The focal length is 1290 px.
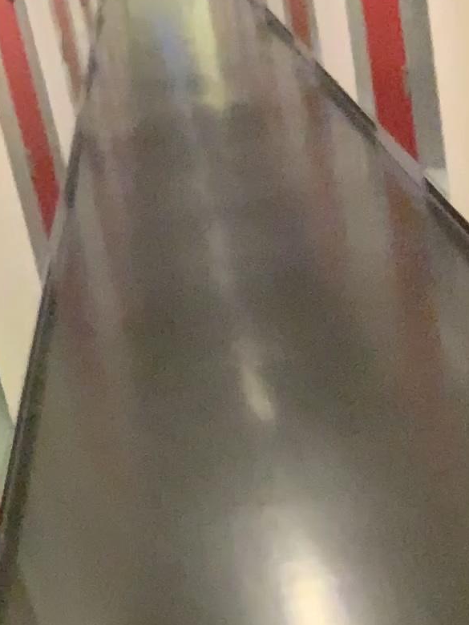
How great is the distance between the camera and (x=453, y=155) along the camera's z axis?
4.22m

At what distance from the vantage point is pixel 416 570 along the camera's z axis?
2.60 m

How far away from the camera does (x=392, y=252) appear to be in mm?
4608

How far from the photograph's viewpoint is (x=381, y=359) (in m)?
3.67

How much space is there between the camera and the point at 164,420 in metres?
3.52

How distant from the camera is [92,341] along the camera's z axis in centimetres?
423

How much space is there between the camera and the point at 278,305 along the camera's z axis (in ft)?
13.9

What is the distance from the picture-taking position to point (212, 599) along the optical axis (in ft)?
8.62

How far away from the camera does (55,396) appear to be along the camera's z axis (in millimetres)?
3834
